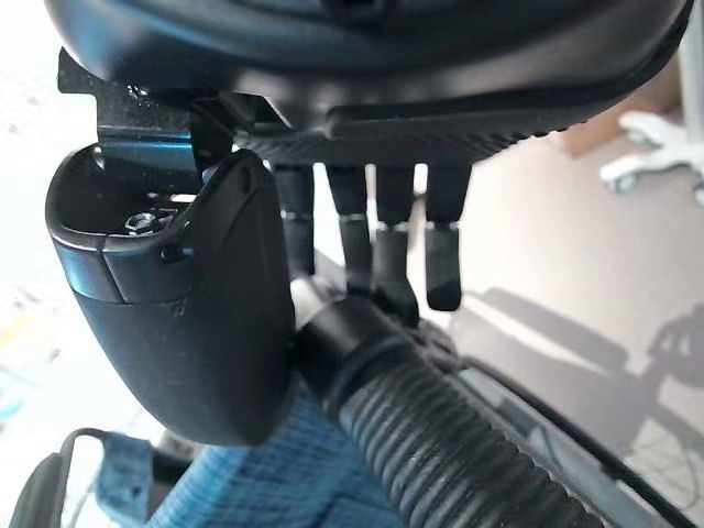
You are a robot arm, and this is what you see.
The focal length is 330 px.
* **distance from camera to pixel [517, 463]:** 64mm
* **pixel [265, 286] depth from viewpoint:** 70mm
* **viewer distance to pixel [547, 495]:** 61mm
